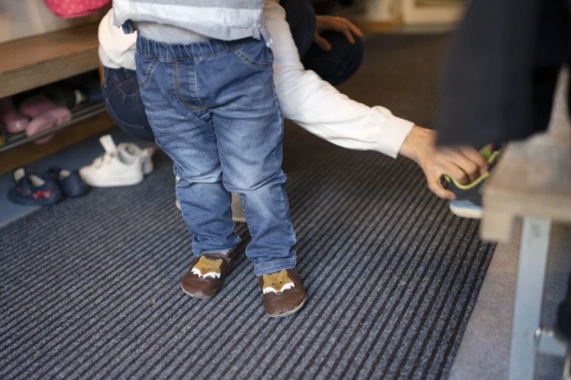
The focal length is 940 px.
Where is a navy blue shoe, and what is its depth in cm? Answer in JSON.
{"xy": [472, 189], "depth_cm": 140.7}
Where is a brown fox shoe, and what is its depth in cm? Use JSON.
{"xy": [207, 274], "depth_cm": 155.3}
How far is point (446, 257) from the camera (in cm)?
160.6
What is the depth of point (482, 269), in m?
1.561
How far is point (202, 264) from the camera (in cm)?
157.0
